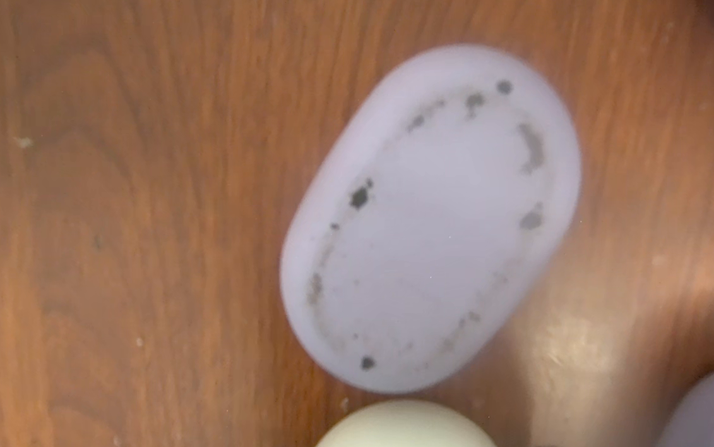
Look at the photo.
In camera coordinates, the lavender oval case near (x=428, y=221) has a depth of 6.4 centimeters.
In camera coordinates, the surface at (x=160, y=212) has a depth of 10.0 centimeters.
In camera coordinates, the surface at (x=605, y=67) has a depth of 7.9 centimeters.
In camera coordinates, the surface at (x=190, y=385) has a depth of 10.9 centimeters.
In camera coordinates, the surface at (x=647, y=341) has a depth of 9.0 centimeters.
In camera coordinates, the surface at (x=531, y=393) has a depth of 9.7 centimeters.
